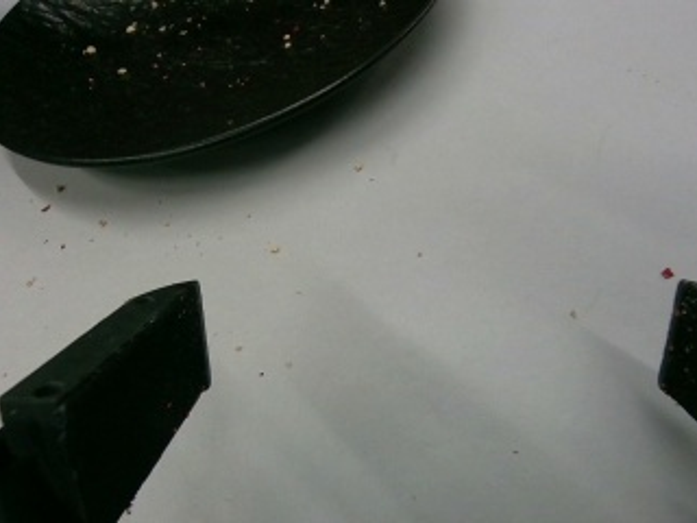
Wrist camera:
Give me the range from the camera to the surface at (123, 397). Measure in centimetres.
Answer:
About 6.8cm
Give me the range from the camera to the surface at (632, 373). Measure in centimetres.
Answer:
About 10.3cm
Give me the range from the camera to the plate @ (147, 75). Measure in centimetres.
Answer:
About 20.4cm
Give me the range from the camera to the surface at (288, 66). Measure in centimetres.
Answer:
About 18.1cm
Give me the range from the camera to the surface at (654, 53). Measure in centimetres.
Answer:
About 15.6cm
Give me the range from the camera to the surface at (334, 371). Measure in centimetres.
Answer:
About 12.2cm
